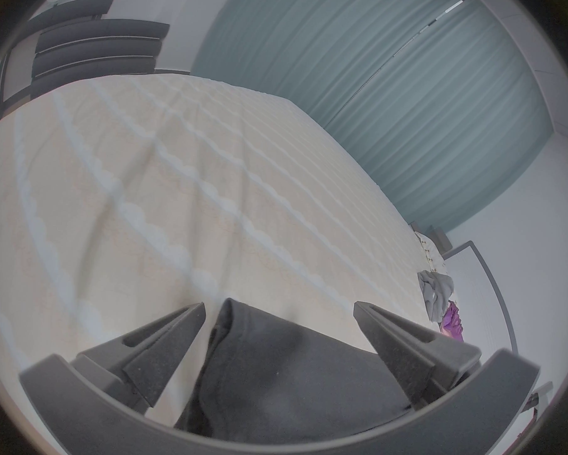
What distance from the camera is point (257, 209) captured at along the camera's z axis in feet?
0.656

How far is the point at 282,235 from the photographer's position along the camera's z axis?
203mm

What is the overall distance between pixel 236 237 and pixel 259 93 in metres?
0.783

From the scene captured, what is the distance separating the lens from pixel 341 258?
10.22 inches

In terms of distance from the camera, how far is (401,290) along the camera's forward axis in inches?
14.12

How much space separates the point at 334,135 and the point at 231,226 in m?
1.466

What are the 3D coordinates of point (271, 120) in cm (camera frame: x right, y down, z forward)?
(-3.7, -32.7, 44.1)

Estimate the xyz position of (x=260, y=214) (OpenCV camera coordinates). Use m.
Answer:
(-0.030, -0.016, 0.198)

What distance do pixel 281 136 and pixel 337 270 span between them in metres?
0.361

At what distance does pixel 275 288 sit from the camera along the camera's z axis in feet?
0.517

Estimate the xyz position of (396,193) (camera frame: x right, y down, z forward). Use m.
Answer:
(1.088, -0.326, 1.366)

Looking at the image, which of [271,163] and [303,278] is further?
[271,163]

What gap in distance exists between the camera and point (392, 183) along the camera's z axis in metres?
1.326

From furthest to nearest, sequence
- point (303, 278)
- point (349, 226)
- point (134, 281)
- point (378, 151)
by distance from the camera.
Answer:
point (378, 151) > point (349, 226) > point (303, 278) > point (134, 281)

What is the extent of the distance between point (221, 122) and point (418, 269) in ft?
2.990

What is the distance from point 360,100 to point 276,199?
1435mm

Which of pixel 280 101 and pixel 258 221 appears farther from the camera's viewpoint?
pixel 280 101

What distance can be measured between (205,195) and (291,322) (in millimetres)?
158

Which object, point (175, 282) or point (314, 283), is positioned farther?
point (314, 283)

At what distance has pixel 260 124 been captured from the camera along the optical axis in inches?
14.43

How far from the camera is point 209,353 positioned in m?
0.090

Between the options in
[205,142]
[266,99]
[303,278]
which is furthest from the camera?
[266,99]

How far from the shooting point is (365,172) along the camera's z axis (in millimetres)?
1027
